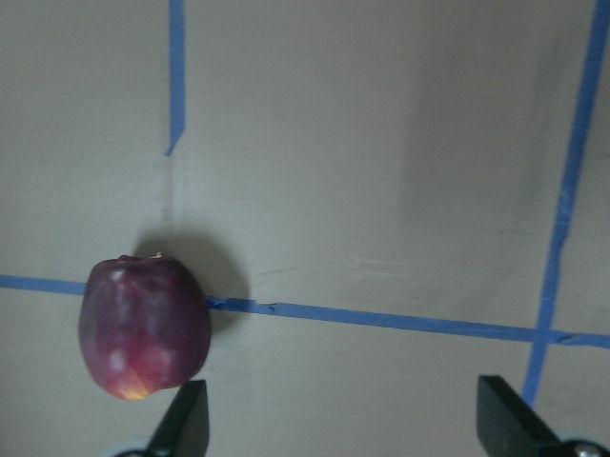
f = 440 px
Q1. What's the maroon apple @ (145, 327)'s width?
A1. It's about 7.7 cm across.

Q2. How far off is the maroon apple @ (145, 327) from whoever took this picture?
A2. Looks like 25.1 cm.

